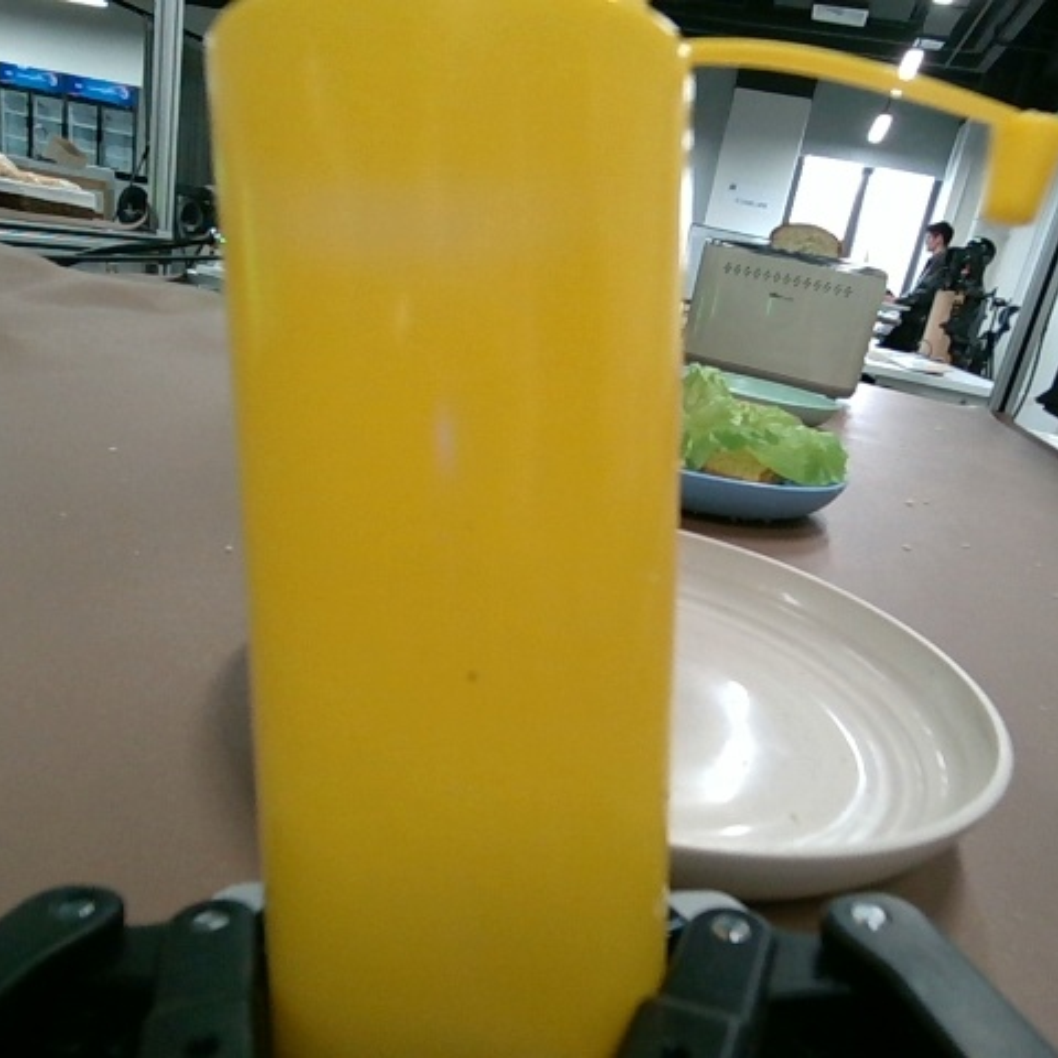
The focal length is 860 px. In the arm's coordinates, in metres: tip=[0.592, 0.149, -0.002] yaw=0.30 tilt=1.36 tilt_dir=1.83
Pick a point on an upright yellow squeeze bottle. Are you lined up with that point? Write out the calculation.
Upright yellow squeeze bottle: at (459, 510)
Where the gripper would land, going straight down: (487, 891)
Error right in the image ≈ -0.013 m
Error up in the image ≈ -0.062 m, ignoring height (the point only appears above the landing spot because of the viewpoint)
Image right, in the arm's axes = (cos(yaw), sin(yaw)) = (cos(0.30), sin(0.30)) = (0.955, 0.296)
Image up, in the arm's axes = (-sin(yaw), cos(yaw)) = (-0.296, 0.955)
Move = error right × image right + error up × image up = -0.013 × (0.955, 0.296) + (-0.062) × (-0.296, 0.955) = (0.006, -0.063) m
New position = tip + move = (0.592, 0.149) + (0.006, -0.063) = (0.598, 0.086) m
Length of the move = √(0.006² + (-0.063)²) = 0.063 m
Lined up (within 0.02 m)? 0.063 ≥ 0.02, so no
